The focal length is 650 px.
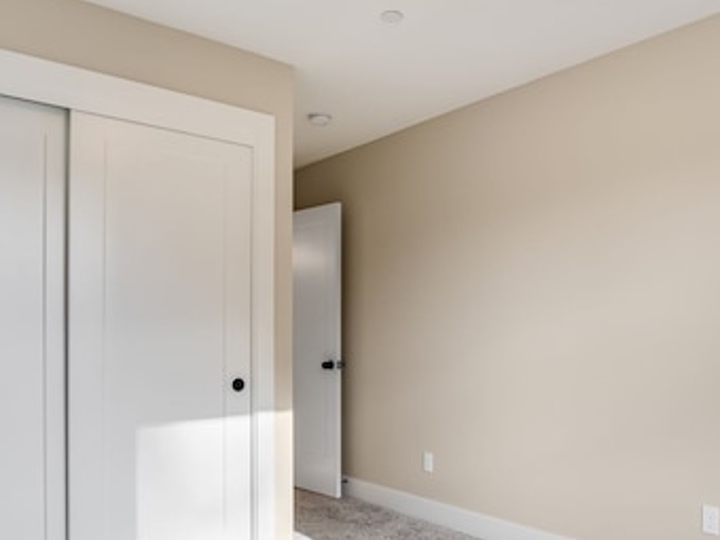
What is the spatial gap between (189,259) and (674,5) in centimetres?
230

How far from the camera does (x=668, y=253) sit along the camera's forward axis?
2761 mm

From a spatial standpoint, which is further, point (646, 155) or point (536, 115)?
point (536, 115)

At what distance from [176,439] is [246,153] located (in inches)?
53.1

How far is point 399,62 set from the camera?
3256 mm

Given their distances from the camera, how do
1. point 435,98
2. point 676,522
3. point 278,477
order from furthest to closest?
point 435,98 > point 278,477 > point 676,522

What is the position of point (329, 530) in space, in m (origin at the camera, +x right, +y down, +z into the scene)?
(-0.17, 1.52, 3.66)

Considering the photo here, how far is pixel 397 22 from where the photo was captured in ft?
9.37

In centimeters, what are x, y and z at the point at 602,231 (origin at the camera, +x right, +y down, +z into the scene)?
(118, -18, 304)

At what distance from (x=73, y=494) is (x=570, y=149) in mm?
2724

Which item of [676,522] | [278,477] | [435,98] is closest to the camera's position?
[676,522]

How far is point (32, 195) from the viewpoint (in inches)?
105

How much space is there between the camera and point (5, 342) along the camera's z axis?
100 inches

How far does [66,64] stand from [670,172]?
2.54 m

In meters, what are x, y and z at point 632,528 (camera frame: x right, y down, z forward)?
(1.26, 1.20, 2.78)

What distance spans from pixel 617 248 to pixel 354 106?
5.74 feet

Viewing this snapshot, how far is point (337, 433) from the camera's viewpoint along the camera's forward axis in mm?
4380

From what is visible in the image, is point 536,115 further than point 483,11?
Yes

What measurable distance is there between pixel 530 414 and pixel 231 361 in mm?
1558

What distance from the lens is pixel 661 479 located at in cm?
269

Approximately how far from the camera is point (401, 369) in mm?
4143

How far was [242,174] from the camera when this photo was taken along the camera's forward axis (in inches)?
124

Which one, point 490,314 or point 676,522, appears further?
point 490,314
